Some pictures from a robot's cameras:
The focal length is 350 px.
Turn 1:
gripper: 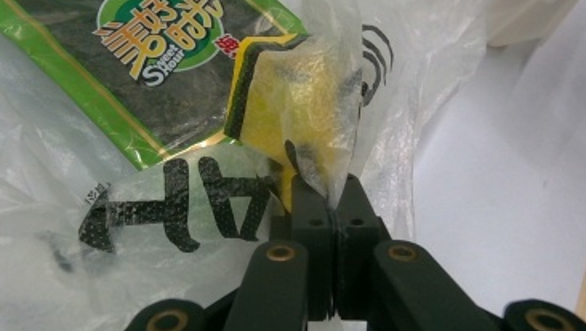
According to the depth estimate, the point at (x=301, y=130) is 9.0 centimetres from the camera.
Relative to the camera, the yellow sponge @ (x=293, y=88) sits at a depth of 8.7 centimetres.
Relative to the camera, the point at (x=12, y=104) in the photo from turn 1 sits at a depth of 13.3 centimetres.
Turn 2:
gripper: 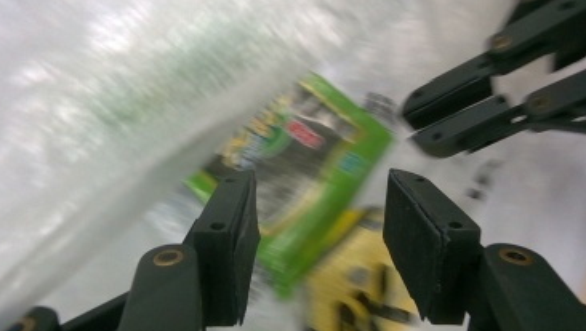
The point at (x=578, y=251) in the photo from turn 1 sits 18.3 centimetres from the camera.
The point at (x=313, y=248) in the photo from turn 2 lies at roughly 17.2 centimetres from the camera.
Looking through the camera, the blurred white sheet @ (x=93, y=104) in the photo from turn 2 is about 19.5 centimetres away.
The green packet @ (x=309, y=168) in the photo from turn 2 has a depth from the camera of 18.5 centimetres.
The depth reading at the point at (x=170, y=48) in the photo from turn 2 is 22.4 centimetres.
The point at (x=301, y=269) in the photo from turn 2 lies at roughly 16.9 centimetres from the camera.
